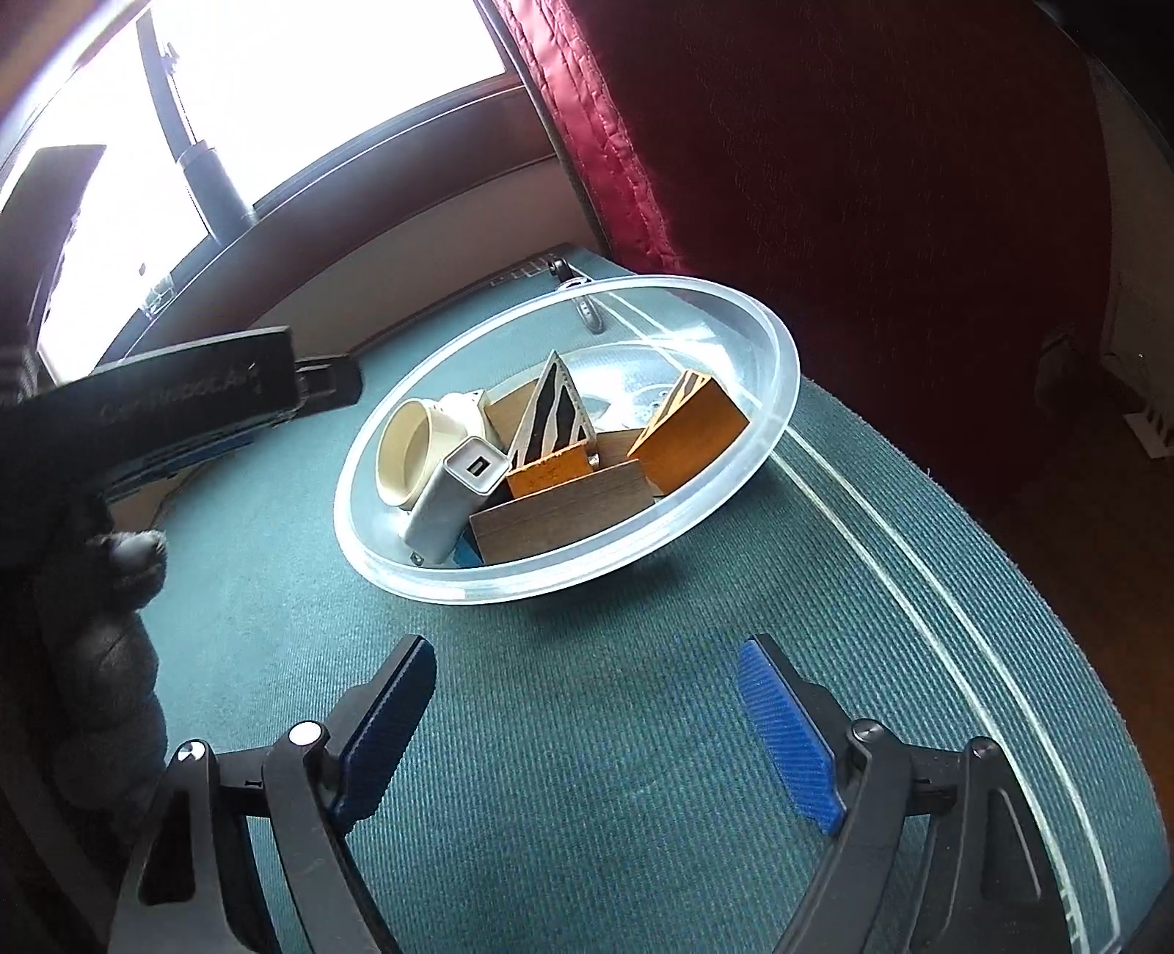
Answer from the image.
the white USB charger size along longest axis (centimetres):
5.2
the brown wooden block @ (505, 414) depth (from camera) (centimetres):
20.8
